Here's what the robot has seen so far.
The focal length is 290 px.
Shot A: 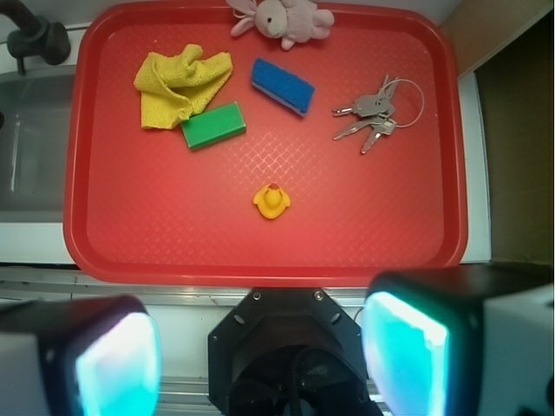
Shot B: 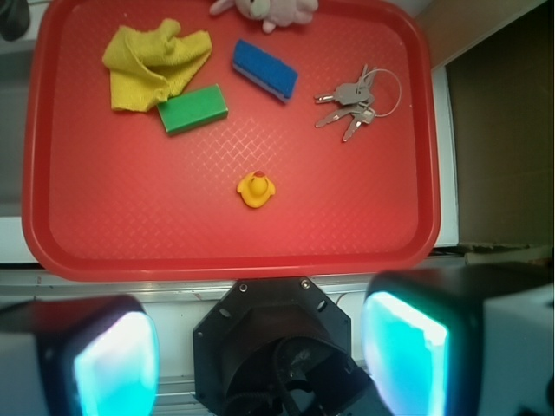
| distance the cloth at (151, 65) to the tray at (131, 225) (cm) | 14.2 |
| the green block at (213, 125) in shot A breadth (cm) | 3.2 |
